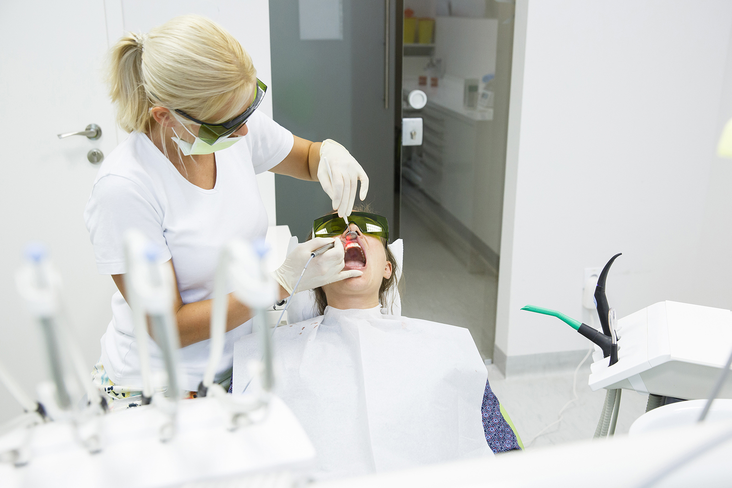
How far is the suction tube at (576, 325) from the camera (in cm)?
105.6
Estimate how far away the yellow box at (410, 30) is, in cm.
216.4
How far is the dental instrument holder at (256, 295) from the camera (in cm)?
41.4
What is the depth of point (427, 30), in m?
2.174
